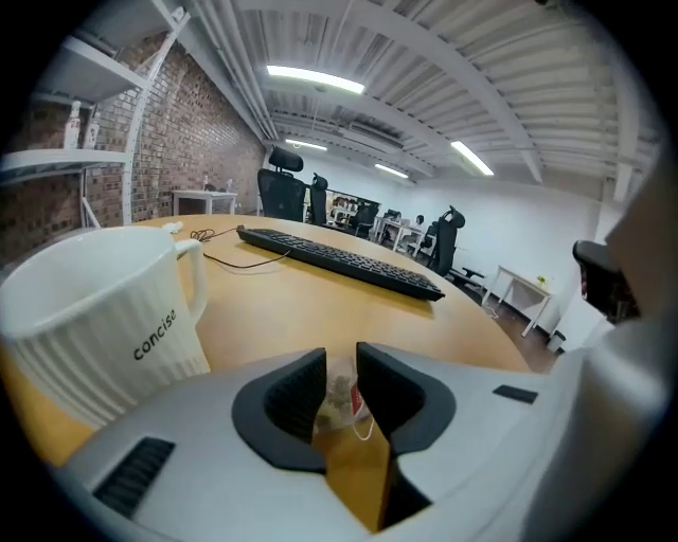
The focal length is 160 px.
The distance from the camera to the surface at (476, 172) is 254.9 cm.
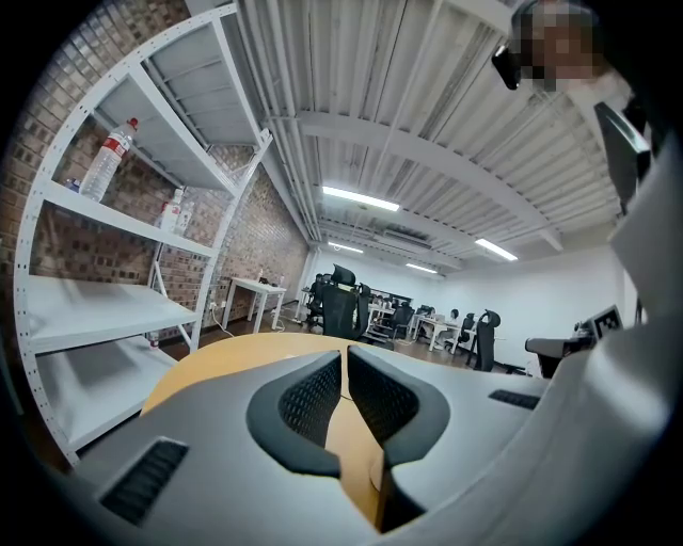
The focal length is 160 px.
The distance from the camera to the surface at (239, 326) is 202.1 cm.
